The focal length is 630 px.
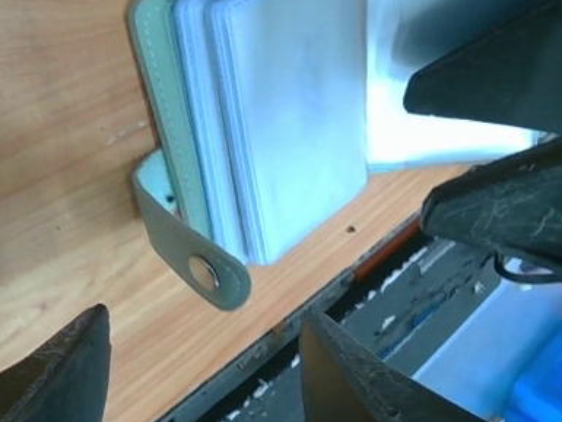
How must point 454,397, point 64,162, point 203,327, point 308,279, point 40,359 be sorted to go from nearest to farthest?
point 40,359 < point 64,162 < point 203,327 < point 308,279 < point 454,397

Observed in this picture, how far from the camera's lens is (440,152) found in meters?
0.245

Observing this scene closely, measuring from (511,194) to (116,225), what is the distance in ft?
0.333

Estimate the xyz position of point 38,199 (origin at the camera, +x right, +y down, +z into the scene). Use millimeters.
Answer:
(-59, -3, 149)

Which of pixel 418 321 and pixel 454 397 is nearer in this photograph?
pixel 418 321

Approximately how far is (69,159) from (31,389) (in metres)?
0.076

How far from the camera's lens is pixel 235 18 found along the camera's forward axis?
0.160 metres

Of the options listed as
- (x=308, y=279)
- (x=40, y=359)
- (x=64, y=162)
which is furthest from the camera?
(x=308, y=279)

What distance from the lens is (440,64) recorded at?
20.5cm

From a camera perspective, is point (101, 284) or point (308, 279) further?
point (308, 279)

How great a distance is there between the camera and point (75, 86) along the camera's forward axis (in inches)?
5.70

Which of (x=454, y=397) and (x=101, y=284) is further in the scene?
(x=454, y=397)

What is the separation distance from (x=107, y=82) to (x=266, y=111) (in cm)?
4.9

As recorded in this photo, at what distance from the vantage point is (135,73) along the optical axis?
157 millimetres

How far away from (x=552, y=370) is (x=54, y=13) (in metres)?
0.742

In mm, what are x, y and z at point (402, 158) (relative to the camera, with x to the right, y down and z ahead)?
(45, -19, 246)

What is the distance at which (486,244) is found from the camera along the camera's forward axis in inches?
6.54

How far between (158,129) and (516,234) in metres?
0.094

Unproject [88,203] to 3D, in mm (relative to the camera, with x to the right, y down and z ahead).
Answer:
(-51, -2, 162)

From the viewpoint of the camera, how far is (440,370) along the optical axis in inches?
19.14

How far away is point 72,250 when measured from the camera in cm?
16.4

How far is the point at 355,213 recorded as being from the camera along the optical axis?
27.8 cm

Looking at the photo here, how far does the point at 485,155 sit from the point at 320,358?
151mm
